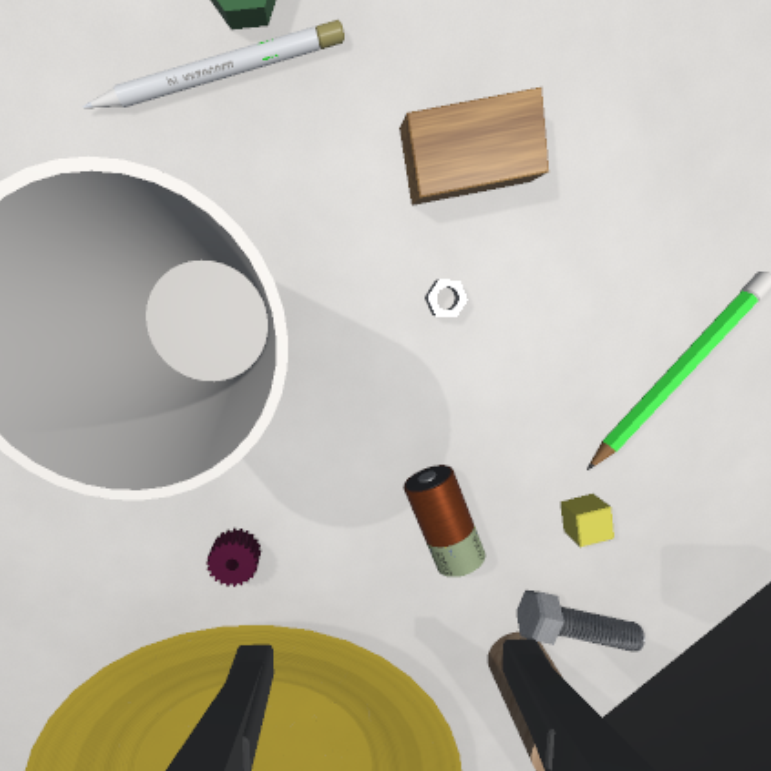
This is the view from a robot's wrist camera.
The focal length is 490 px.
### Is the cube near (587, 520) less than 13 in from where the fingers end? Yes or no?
Yes

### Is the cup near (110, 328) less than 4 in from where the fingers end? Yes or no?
No

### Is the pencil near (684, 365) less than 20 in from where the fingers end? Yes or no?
Yes

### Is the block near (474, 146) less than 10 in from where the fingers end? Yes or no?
Yes

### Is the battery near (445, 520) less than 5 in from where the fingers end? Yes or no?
Yes

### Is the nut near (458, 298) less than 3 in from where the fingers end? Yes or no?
No

